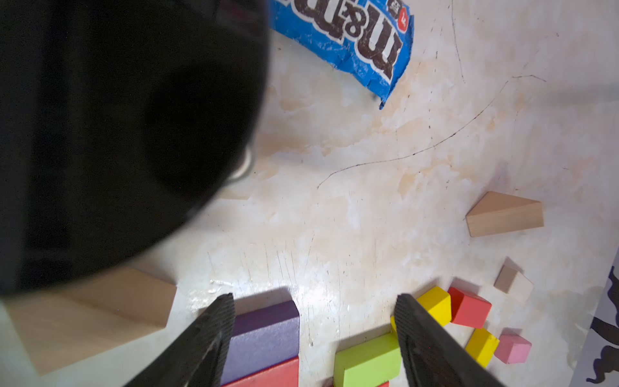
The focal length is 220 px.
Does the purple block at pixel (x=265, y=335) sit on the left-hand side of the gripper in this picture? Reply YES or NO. YES.
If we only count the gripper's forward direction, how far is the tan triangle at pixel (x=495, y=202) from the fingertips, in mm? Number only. 120
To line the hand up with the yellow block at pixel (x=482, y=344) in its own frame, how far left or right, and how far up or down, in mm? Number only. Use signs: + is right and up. [202, -183]
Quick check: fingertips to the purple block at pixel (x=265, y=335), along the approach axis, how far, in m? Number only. 0.017
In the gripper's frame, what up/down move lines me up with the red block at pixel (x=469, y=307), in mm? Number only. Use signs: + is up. -116
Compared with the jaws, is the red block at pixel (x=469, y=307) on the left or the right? right
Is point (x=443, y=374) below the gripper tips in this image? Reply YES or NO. YES.
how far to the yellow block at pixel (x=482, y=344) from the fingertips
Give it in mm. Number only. 285
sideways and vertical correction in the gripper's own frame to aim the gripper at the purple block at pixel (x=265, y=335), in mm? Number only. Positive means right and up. [-28, -49]
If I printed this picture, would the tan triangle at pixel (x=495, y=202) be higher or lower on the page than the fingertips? Higher.
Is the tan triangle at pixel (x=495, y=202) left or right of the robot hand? right
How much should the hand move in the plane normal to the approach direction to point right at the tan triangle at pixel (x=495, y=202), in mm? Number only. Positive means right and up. [182, -22]
